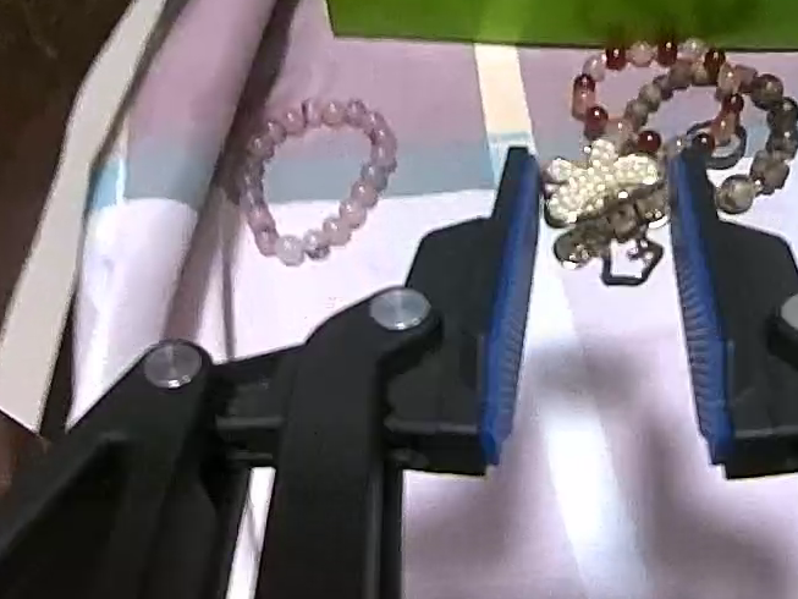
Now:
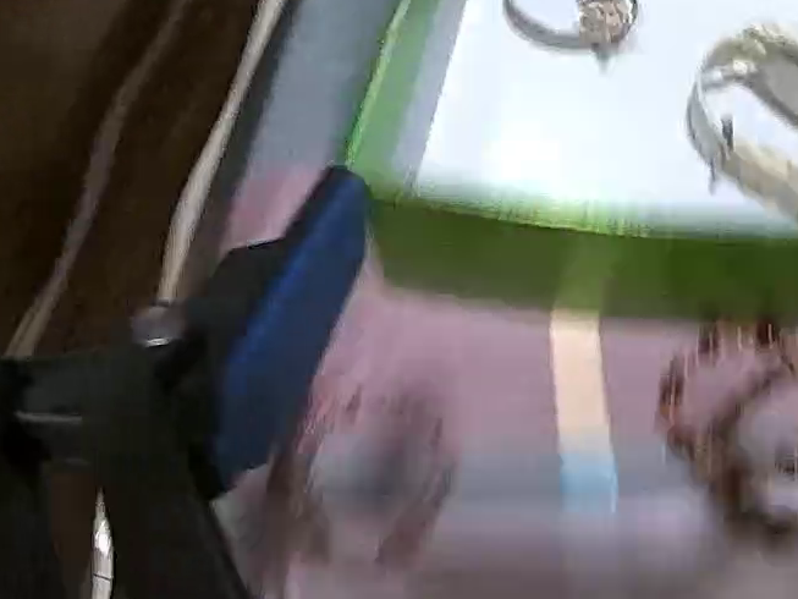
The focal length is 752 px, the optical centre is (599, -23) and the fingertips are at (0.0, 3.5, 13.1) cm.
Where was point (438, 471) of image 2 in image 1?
[377, 166]
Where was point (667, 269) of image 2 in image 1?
out of view
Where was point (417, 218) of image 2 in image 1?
out of view
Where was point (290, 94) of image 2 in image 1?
out of view
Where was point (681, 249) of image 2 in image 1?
out of view
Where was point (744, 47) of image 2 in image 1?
out of view
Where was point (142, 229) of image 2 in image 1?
out of view
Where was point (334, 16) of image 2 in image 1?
out of view
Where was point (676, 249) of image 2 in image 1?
out of view
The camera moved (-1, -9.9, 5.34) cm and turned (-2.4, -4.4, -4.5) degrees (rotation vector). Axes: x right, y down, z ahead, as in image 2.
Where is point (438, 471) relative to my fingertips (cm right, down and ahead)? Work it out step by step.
Same point in image 1: (377, 166)
Lens distortion: too large to triangulate
Depth ~ 18.0 cm
Right of the camera ~ -4.7 cm
Down from the camera ~ 14.3 cm
Offset = (right, down, depth) - fingertips = (-4.7, 14.3, 18.0) - (0.0, 3.5, 13.1) = (-4.7, 10.8, 4.9) cm
Would closing now pinch that exact spot? no
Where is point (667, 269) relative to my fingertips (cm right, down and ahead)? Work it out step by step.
Same point in image 1: out of view, so can't triangulate
Depth ~ 19.2 cm
Right of the camera ~ 1.9 cm
Down from the camera ~ 7.9 cm
Offset = (right, down, depth) - fingertips = (1.9, 7.9, 19.2) - (0.0, 3.5, 13.1) = (1.9, 4.4, 6.1) cm
Would closing now pinch that exact spot? no
